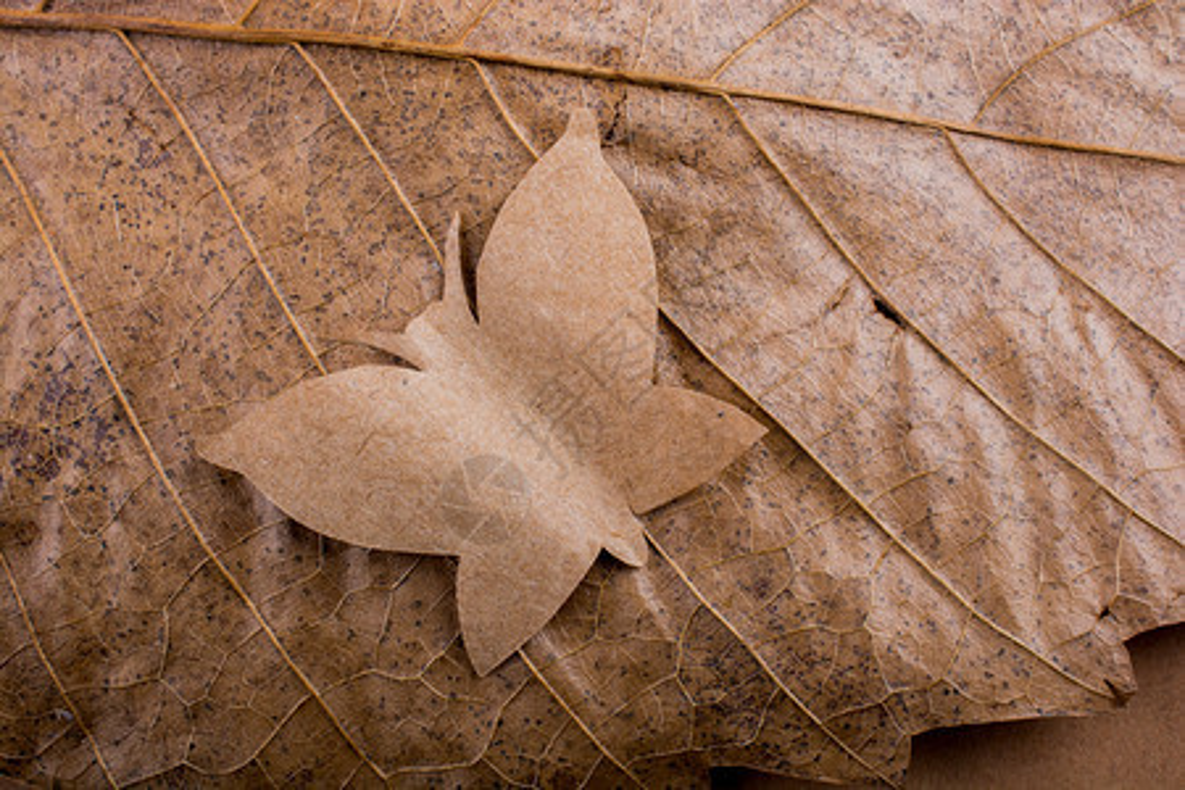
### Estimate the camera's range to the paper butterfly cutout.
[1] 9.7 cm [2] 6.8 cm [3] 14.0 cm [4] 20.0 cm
3

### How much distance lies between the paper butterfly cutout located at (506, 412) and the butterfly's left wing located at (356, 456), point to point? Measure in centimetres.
2.0 cm

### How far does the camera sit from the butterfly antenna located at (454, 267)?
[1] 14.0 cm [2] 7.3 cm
1

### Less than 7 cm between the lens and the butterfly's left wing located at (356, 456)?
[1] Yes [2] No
2

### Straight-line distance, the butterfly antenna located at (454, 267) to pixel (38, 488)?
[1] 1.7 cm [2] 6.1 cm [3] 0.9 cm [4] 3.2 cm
2

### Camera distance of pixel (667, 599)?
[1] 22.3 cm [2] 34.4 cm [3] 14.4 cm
3

